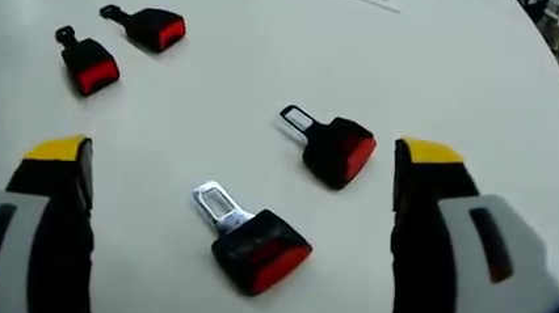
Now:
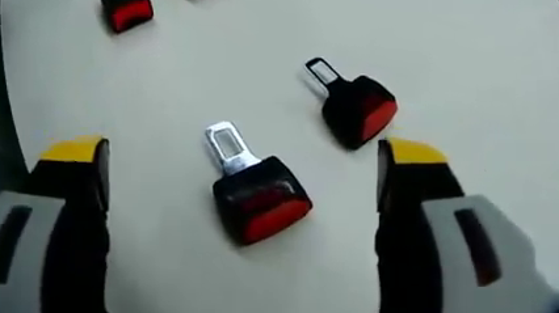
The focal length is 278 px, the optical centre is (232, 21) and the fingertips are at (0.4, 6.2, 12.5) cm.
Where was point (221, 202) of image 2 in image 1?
[223, 260]
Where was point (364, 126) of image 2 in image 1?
[347, 166]
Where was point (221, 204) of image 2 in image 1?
[223, 262]
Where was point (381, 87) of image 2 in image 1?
[357, 126]
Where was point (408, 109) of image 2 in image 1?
[385, 141]
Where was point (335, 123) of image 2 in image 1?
[317, 167]
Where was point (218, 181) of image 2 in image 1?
[216, 241]
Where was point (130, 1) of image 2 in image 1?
[95, 63]
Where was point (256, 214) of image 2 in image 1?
[261, 266]
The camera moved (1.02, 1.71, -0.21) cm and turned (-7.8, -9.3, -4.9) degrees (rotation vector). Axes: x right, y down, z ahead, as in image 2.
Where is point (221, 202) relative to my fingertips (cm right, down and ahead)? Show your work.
Match in image 1: (223, 260)
Lens distortion: too large to triangulate
Depth ≈ 13.6 cm
Right of the camera ≈ -0.7 cm
Down from the camera ≈ 10.4 cm
Offset = (right, down, depth) − fingertips = (-0.7, 10.4, 13.6) − (0.4, 6.2, 12.5) = (-1.1, 4.2, 1.1) cm
Between the fingers? no
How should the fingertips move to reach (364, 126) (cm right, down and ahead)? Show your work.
Match in image 1: (347, 166)
Lens distortion: significant, but it mostly cancels in the depth
With the camera's turn undone = (347, 166) rotated by (7.8, 9.3, 4.9) degrees = (383, 141)
Parallax in x = 383 − 364 = 19 px
Pixels from centre = 383 − 232 = 151 px
Depth = (focal length × move right − pixels from centre × move ahead) ÷ parallax = (278 × 1.02 − 151 × (-0.21)) ÷ 19 = (283.56 − (-31.71)) ÷ 19 = 315.27 ÷ 19 = 16.6 cm
Right of the camera ≈ 9.0 cm
Down from the camera ≈ 7.2 cm
Offset = (right, down, depth) − fingertips = (9.0, 7.2, 16.6) − (0.4, 6.2, 12.5) = (8.6, 1.0, 4.1) cm
Between the fingers? no
